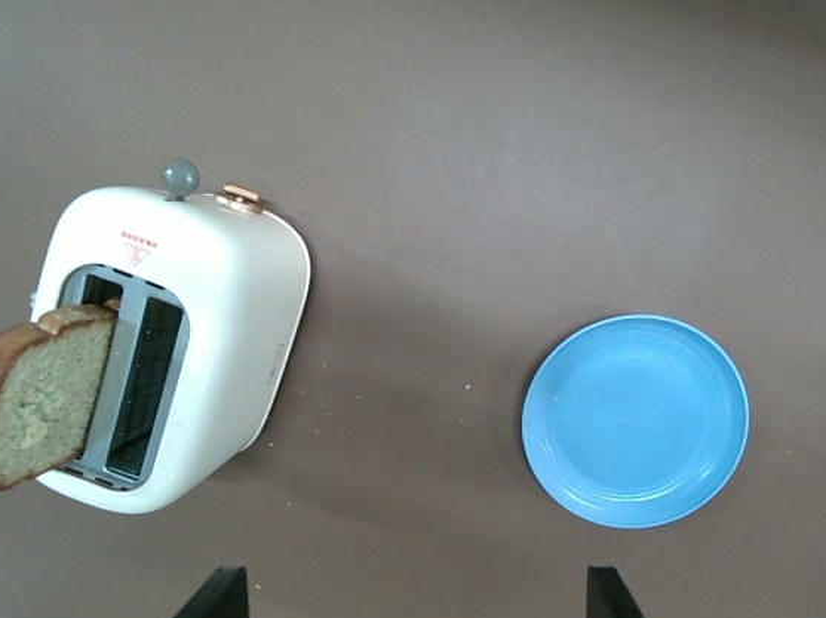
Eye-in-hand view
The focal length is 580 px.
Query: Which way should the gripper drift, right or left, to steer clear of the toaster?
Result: right
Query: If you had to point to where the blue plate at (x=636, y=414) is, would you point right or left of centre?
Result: right
